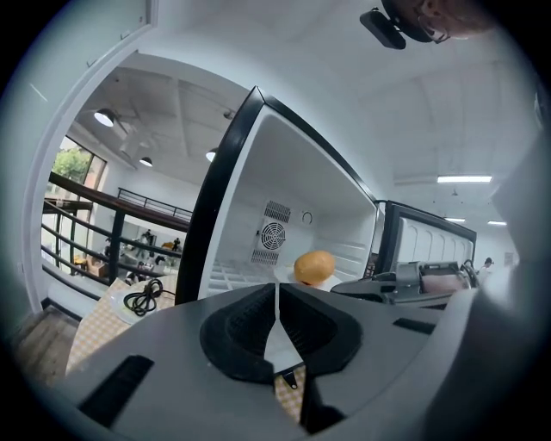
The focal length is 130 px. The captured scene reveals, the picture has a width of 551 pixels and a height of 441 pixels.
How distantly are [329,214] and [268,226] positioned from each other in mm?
223

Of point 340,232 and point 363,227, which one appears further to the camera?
point 340,232

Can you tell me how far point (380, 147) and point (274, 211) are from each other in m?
3.180

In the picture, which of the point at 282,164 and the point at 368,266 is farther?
the point at 368,266

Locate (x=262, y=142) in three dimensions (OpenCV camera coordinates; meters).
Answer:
(-0.022, -0.115, 0.175)

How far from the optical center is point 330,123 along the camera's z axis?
132.1cm

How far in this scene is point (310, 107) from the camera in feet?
3.762

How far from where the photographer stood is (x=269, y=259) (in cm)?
38.3

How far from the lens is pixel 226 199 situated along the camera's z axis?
117 mm

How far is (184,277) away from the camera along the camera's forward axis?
9.9 centimetres

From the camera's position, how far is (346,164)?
0.705 ft

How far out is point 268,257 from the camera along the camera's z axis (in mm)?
380

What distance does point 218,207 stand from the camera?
0.112m

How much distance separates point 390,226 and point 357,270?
0.481 feet

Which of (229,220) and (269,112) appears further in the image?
(229,220)

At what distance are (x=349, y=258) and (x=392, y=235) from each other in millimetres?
134

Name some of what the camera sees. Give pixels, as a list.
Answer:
- tall window (74, 164)
- round ceiling lamp (104, 117)
- long white ceiling strip lamp (466, 178)

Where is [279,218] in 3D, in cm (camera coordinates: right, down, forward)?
(0.7, -0.5, 39.2)
